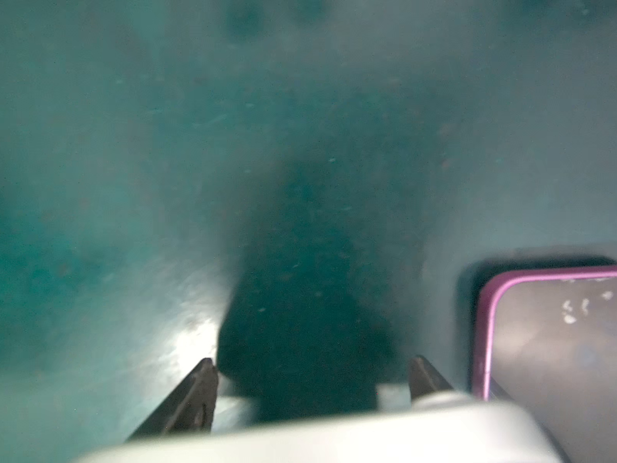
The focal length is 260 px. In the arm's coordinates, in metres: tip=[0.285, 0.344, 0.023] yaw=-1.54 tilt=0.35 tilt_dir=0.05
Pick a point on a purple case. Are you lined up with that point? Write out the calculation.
Purple case: pixel (571, 348)
Spot straight below the gripper: (309, 357)
Error right in the picture ≈ 0.107 m
Error up in the picture ≈ 0.002 m
Picture right, in the arm's axes = (cos(yaw), sin(yaw)) = (cos(-1.54), sin(-1.54)) = (0.031, -1.000)
Picture up, in the arm's axes = (-sin(yaw), cos(yaw)) = (1.000, 0.031)
Move = error right × picture right + error up × picture up = 0.107 × (0.031, -1.000) + 0.002 × (1.000, 0.031) = (0.005, -0.107) m
New position = tip + move = (0.285, 0.344) + (0.005, -0.107) = (0.290, 0.237) m
Length of the move = √(0.005² + (-0.107)²) = 0.107 m
Lined up (within 0.02 m)? 0.107 ≥ 0.02, so no
